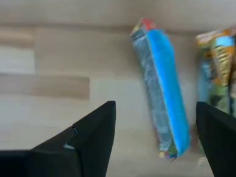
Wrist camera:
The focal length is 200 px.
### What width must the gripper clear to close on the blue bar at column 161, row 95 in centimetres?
3.1

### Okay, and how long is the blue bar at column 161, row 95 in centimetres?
12.4

